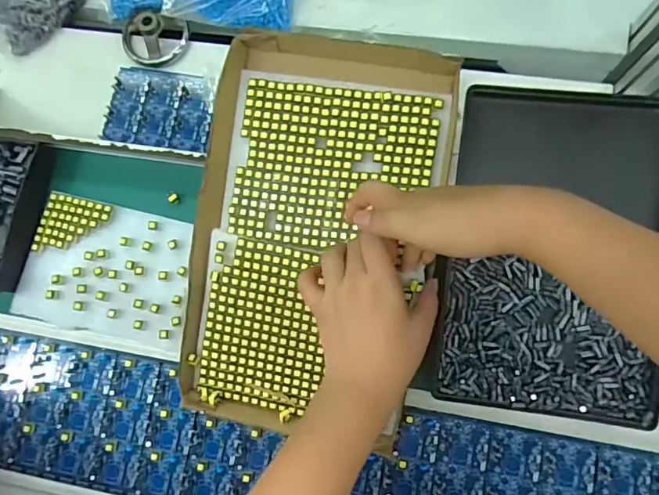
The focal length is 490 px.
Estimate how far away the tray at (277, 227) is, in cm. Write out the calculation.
Endpoints: (346, 39), (282, 433)
Real span ≈ 37.6 cm
Span in the image = √((346 - 282)² + (433 - 39)²) = 399 px
Distance = focal length × real span / span in the image = 490 × 37.6 / 399 = 46.2 cm
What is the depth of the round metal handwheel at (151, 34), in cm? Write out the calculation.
Endpoints: (122, 38), (189, 38)
Real span ≈ 9.3 cm
Span in the image = 189 - 122 = 67 px
Distance = focal length × real span / span in the image = 490 × 9.3 / 67 = 68.0 cm
